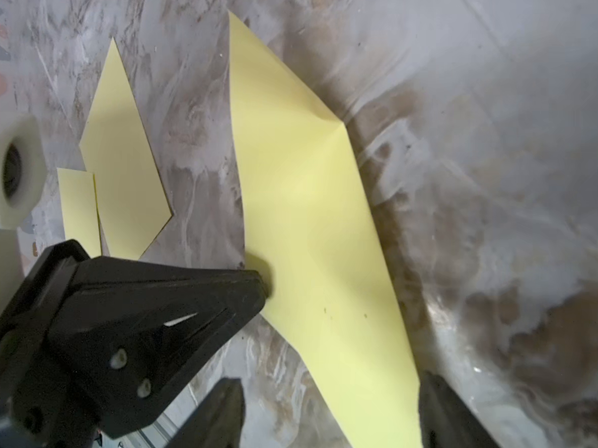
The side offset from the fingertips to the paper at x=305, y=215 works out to 1.3 cm left.
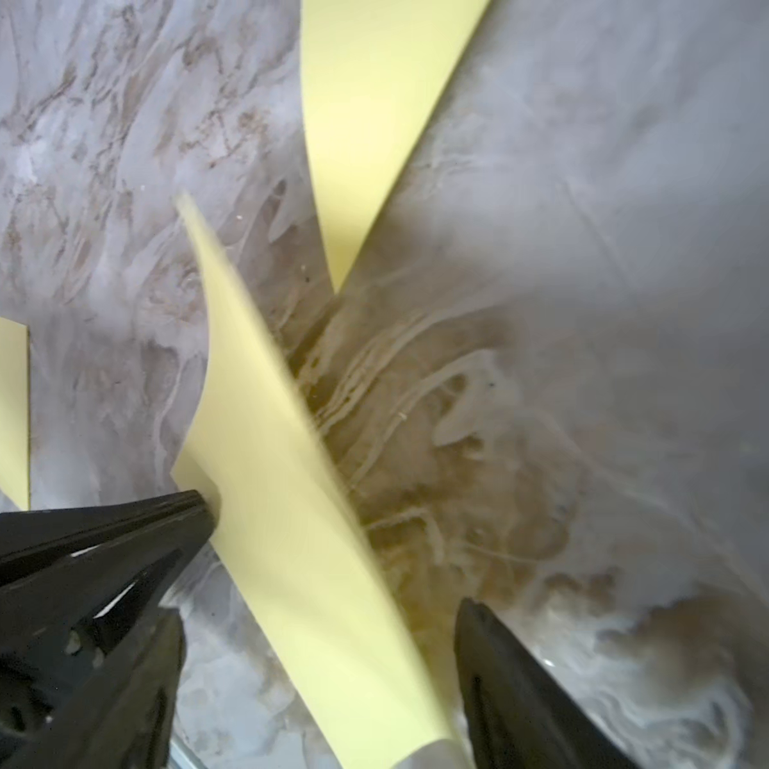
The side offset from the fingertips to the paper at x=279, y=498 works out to 1.7 cm left.
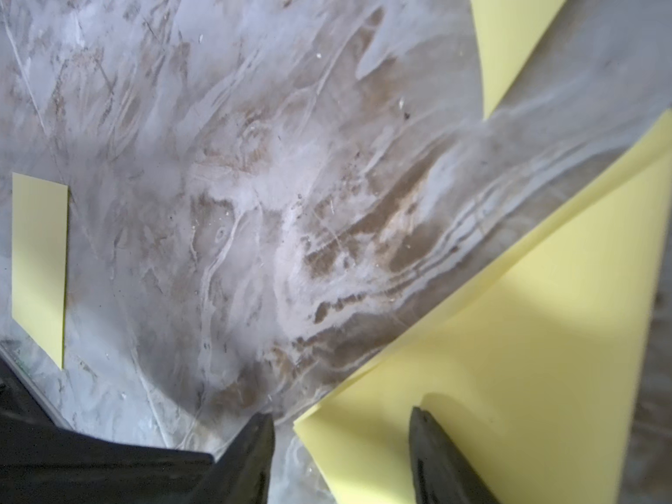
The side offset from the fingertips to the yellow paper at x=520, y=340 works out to 4.8 cm right.
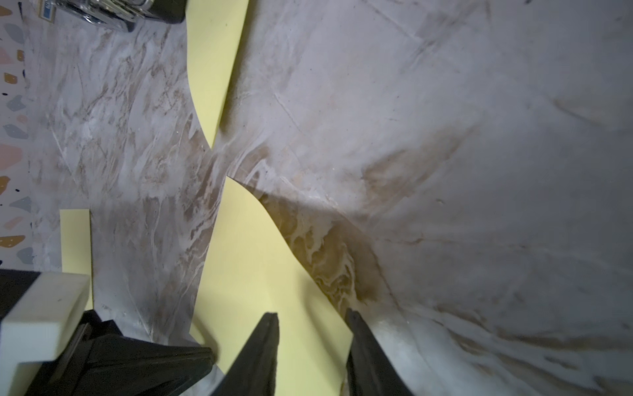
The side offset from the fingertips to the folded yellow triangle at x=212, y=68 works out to 7.6 cm left.
